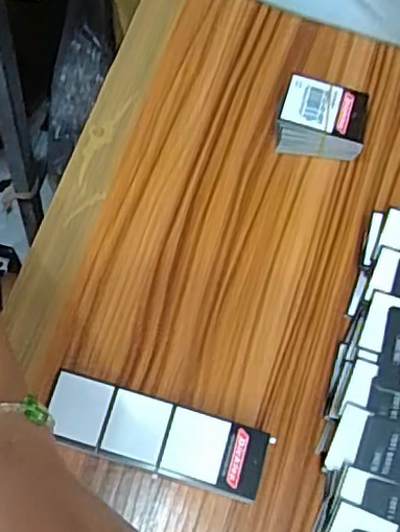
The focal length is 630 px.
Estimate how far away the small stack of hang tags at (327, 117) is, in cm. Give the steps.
Edge pixels: (275, 117), (366, 117)
True size ≈ 5.8 cm
Size in the image = 366 − 275 = 91 px
Distance from the camera = focal length × true size ÷ size in the image = 630 × 5.8 ÷ 91 = 40.2 cm
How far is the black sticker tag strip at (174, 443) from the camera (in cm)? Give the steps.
Edge pixels: (48, 402), (263, 468)
True size ≈ 12.4 cm
Size in the image = √((263 − 48)² + (468 − 402)²) = 225 px
Distance from the camera = focal length × true size ÷ size in the image = 630 × 12.4 ÷ 225 = 34.7 cm
